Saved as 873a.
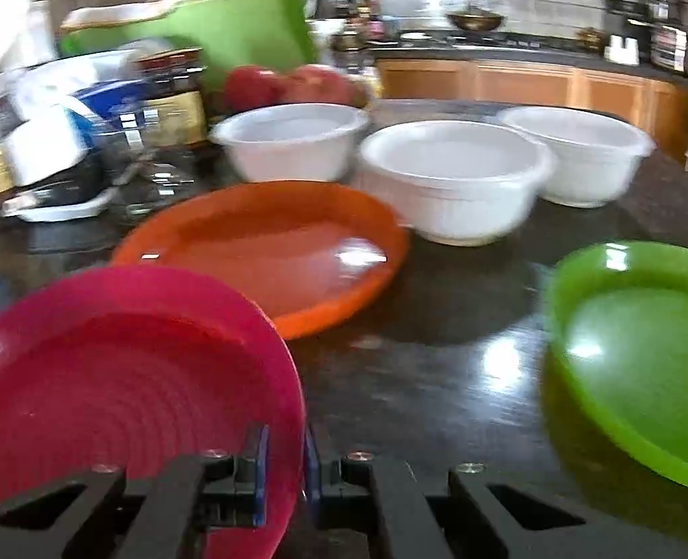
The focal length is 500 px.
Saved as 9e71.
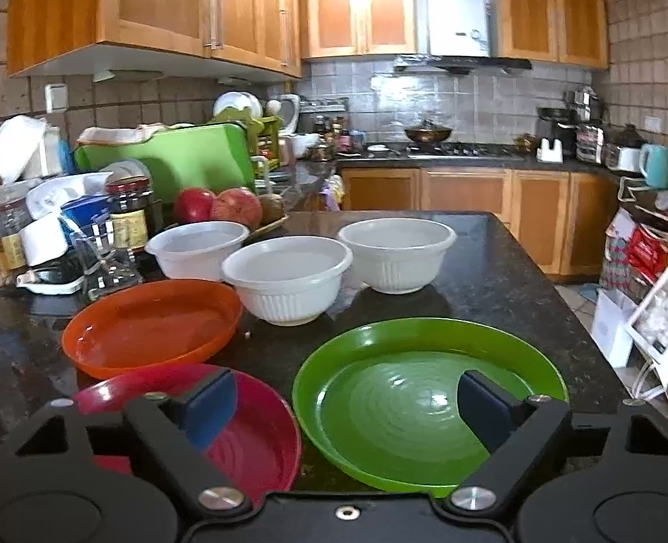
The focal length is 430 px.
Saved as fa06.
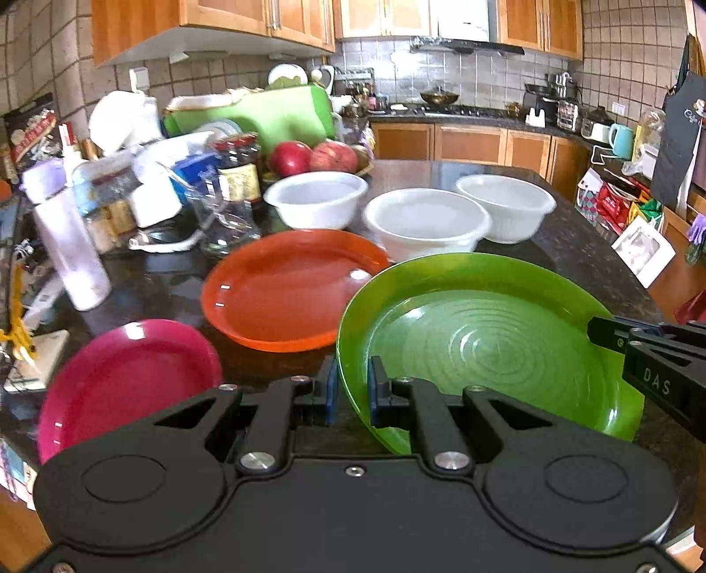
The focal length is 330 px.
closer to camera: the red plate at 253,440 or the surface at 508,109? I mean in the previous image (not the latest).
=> the red plate at 253,440
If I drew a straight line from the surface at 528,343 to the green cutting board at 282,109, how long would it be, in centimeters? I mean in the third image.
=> ~67.0 centimetres
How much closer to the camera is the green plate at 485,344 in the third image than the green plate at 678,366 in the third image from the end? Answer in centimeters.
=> 3.3 centimetres
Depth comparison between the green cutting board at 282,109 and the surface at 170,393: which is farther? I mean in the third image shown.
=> the green cutting board at 282,109
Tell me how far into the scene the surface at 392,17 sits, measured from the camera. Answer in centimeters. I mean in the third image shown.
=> ~198.4 centimetres
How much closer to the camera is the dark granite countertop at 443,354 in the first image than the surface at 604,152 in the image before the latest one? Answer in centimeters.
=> 201.2 centimetres
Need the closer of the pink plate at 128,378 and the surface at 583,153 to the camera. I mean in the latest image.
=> the pink plate at 128,378
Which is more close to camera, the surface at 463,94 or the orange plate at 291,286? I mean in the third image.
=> the orange plate at 291,286
